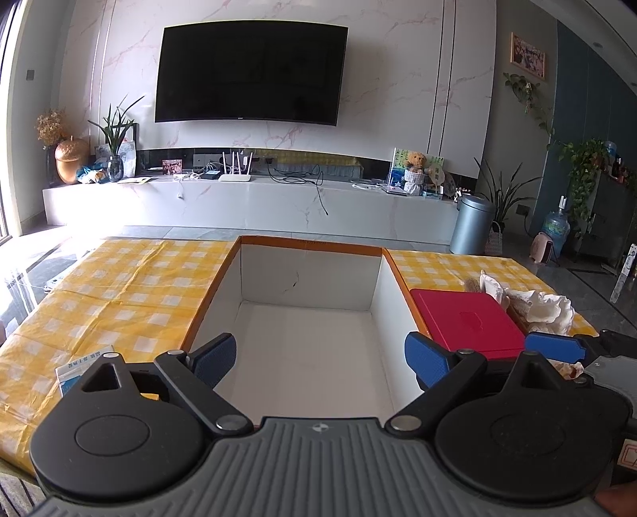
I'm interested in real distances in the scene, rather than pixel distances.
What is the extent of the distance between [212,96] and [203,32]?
46.9 centimetres

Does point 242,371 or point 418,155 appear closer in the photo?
point 242,371

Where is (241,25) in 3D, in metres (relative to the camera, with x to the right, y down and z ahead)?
(-0.480, -1.471, 1.329)

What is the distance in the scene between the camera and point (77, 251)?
1350 mm

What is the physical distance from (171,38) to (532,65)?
108.48 inches

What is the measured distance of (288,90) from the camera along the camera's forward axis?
1.570 metres

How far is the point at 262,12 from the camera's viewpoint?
1381mm

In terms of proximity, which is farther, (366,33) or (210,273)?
(366,33)

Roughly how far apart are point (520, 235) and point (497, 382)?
112.97 inches

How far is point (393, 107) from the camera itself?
1.763m

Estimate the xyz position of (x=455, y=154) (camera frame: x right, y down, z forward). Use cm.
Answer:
(99.7, -82.5, 193.1)

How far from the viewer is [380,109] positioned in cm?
176.5

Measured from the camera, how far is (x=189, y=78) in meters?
1.461

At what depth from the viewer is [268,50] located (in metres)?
1.435

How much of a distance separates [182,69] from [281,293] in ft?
5.893

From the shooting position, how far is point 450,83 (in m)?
1.680

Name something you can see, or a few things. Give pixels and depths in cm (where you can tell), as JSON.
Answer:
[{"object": "tablecloth", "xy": [120, 286], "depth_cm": 44.5}, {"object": "large open cardboard box", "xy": [307, 342], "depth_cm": 39.1}, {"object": "red box", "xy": [466, 322], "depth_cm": 27.1}, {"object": "metal bin", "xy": [470, 225], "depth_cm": 171.4}, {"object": "small blue-and-white packet", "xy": [82, 368]}, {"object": "TV", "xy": [251, 74], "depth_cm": 149.9}]

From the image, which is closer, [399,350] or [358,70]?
[399,350]
